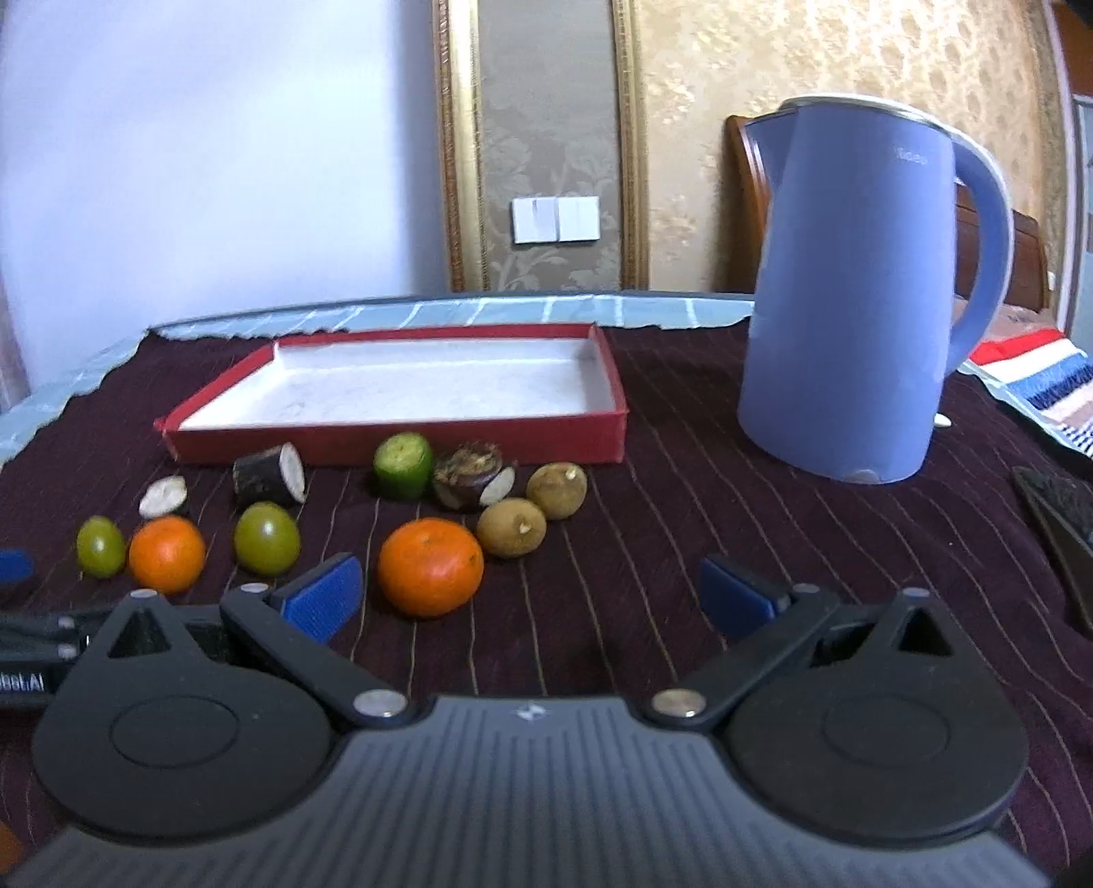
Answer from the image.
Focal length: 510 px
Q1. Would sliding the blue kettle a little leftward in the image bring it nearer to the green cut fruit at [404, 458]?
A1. Yes

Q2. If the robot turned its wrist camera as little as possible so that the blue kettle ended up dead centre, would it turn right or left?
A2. Right

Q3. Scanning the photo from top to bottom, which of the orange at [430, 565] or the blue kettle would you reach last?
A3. The orange

